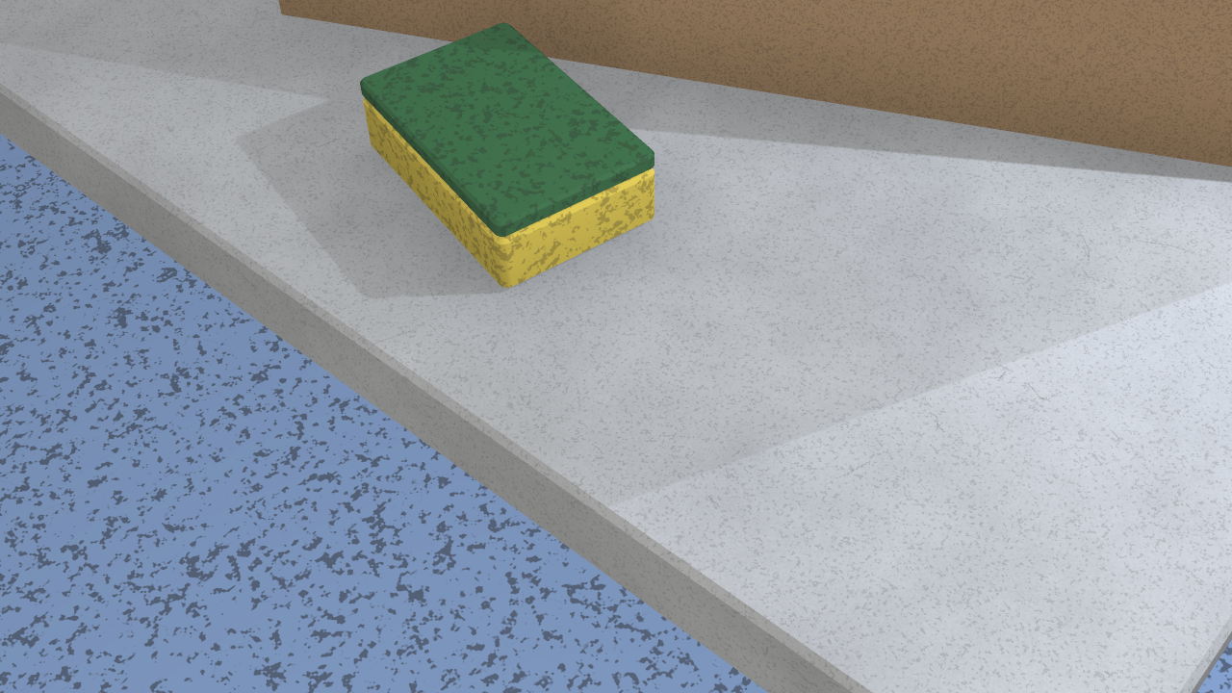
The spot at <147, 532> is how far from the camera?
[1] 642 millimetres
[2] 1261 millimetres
2
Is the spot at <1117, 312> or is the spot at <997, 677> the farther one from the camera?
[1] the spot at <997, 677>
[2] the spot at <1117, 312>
2
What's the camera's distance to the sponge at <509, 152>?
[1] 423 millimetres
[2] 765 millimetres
1
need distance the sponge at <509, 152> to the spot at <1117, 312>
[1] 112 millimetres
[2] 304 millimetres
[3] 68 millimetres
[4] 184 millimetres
4
